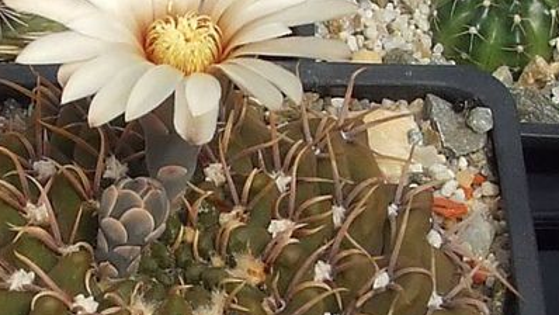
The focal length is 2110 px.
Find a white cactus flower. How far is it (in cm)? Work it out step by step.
Pixel: (176, 9)
Edge pixels: (4, 3), (356, 6)
Size in the image = sqrt((356 - 4)**2 + (6 - 3)**2) = 352 px
True size ~ 4.8 cm
Depth = focal length * true size / size in the image = 2110 * 4.8 / 352 = 28.8 cm
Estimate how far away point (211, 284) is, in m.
0.31
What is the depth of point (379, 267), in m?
0.32
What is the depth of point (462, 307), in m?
0.32
